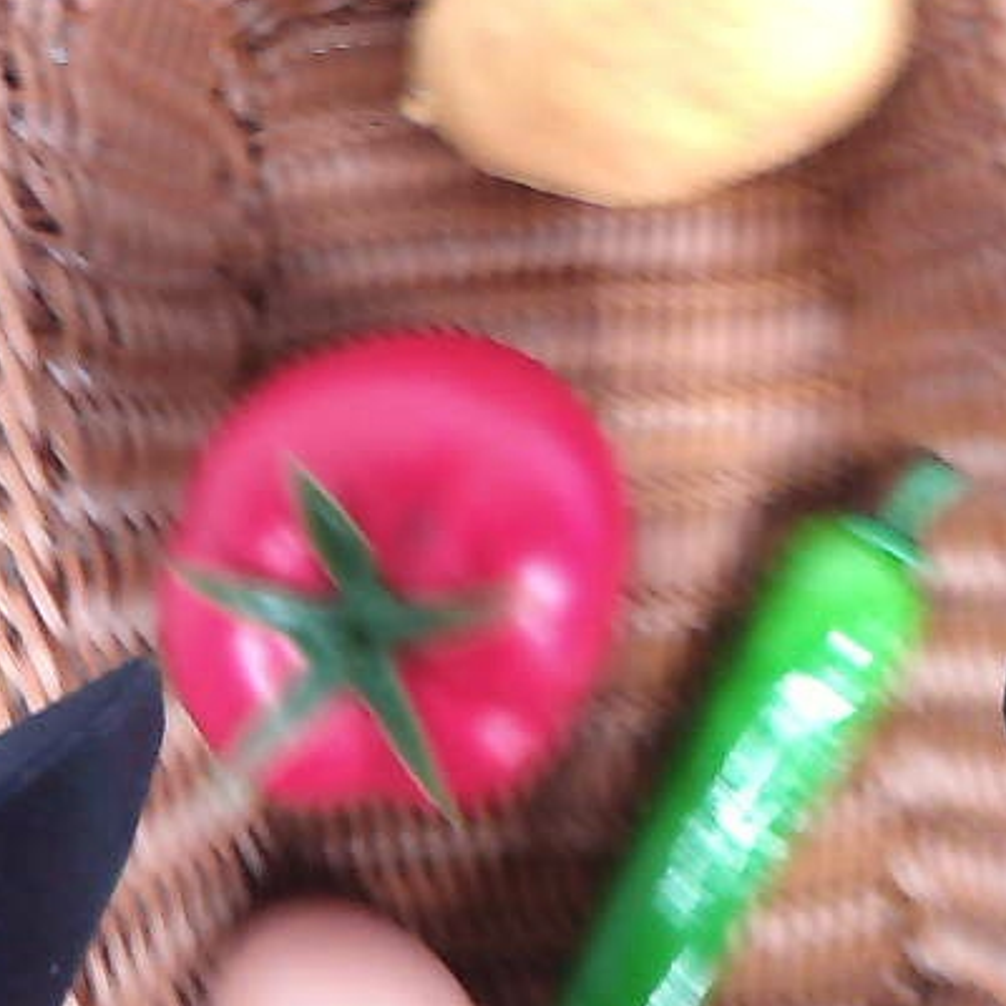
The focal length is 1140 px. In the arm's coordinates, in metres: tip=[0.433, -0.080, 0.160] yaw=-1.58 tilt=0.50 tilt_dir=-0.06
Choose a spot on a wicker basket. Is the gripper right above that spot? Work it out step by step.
Wicker basket: at (69, 109)
Where the gripper would land: (587, 651)
Offset right in the picture ≈ -0.093 m
Offset up in the picture ≈ 0.097 m
Picture right, in the arm's axes = (cos(yaw), sin(yaw)) = (cos(-1.58), sin(-1.58)) = (-0.009, -1.000)
Picture up, in the arm's axes = (-sin(yaw), cos(yaw)) = (1.000, -0.009)
Move = offset right × picture right + offset up × picture up = -0.093 × (-0.009, -1.000) + 0.097 × (1.000, -0.009) = (0.098, 0.092) m
Goal = tip + move = (0.433, -0.080) + (0.098, 0.092) = (0.531, 0.012) m
Length of the move = √(0.098² + 0.092²) = 0.134 m
Lined up (within 0.02 m)? 0.134 ≥ 0.02, so no
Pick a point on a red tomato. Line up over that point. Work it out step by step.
Red tomato: at (396, 559)
Where the gripper would land: (587, 651)
Offset right in the picture ≈ -0.030 m
Offset up in the picture ≈ 0.015 m
Picture right, in the arm's axes = (cos(yaw), sin(yaw)) = (cos(-1.58), sin(-1.58)) = (-0.009, -1.000)
Picture up, in the arm's axes = (-sin(yaw), cos(yaw)) = (1.000, -0.009)
Move = offset right × picture right + offset up × picture up = -0.030 × (-0.009, -1.000) + 0.015 × (1.000, -0.009) = (0.015, 0.030) m
Goal = tip + move = (0.433, -0.080) + (0.015, 0.030) = (0.448, -0.050) m
Length of the move = √(0.015² + 0.030²) = 0.034 m
Already lined up (within 0.02 m)? 0.034 ≥ 0.02, so no
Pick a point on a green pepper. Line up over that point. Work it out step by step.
Green pepper: at (773, 753)
Where the gripper would land: (587, 651)
Offset right in the picture ≈ 0.035 m
Offset up in the picture ≈ -0.022 m
Picture right, in the arm's axes = (cos(yaw), sin(yaw)) = (cos(-1.58), sin(-1.58)) = (-0.009, -1.000)
Picture up, in the arm's axes = (-sin(yaw), cos(yaw)) = (1.000, -0.009)
Move = offset right × picture right + offset up × picture up = 0.035 × (-0.009, -1.000) + (-0.022) × (1.000, -0.009) = (-0.022, -0.035) m
Goal = tip + move = (0.433, -0.080) + (-0.022, -0.035) = (0.411, -0.115) m
Length of the move = √((-0.022)² + (-0.035)²) = 0.041 m
Already lined up (within 0.02 m)? 0.041 ≥ 0.02, so no
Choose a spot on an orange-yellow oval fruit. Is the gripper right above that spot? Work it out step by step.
Orange-yellow oval fruit: at (655, 1)
Where the gripper would land: (587, 651)
Offset right in the picture ≈ 0.012 m
Offset up in the picture ≈ 0.108 m
Picture right, in the arm's axes = (cos(yaw), sin(yaw)) = (cos(-1.58), sin(-1.58)) = (-0.009, -1.000)
Picture up, in the arm's axes = (-sin(yaw), cos(yaw)) = (1.000, -0.009)
Move = offset right × picture right + offset up × picture up = 0.012 × (-0.009, -1.000) + 0.108 × (1.000, -0.009) = (0.108, -0.013) m
Goal = tip + move = (0.433, -0.080) + (0.108, -0.013) = (0.541, -0.093) m
Length of the move = √(0.108² + (-0.013)²) = 0.109 m
Lined up (within 0.02 m)? 0.109 ≥ 0.02, so no
